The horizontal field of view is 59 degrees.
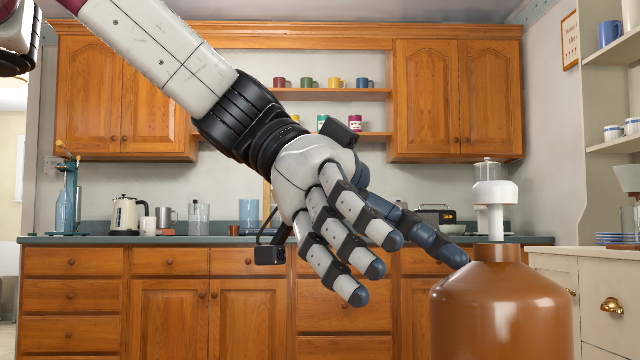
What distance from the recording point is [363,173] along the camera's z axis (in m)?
0.50

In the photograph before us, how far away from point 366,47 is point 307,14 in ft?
1.61

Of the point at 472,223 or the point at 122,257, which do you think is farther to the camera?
the point at 472,223

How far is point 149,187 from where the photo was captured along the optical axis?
11.530 ft

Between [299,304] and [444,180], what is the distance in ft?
4.26

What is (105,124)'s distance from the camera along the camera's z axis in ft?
10.57

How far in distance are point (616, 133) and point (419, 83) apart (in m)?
1.40

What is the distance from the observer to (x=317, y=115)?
3466 mm

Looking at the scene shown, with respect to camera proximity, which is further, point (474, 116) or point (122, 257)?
point (474, 116)

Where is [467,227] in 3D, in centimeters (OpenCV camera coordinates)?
(91.3, 29.4, 353.2)

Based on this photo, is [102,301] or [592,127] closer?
[592,127]

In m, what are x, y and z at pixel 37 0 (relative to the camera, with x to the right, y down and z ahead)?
(-1.656, -1.052, 3.345)

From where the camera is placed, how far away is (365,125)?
359.4cm

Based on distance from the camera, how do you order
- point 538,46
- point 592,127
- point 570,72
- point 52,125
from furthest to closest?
1. point 52,125
2. point 538,46
3. point 570,72
4. point 592,127

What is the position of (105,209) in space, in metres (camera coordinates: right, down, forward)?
(-1.313, 0.181, 3.493)

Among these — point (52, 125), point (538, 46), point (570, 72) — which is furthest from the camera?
point (52, 125)

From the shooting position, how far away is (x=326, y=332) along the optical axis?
9.405 feet

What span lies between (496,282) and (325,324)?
8.424ft

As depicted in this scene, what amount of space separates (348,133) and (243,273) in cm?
247.8

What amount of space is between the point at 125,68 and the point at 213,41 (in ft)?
1.71

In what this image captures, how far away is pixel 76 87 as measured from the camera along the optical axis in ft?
10.61

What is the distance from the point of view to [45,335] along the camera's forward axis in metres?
2.80

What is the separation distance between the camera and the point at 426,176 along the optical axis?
140.74 inches
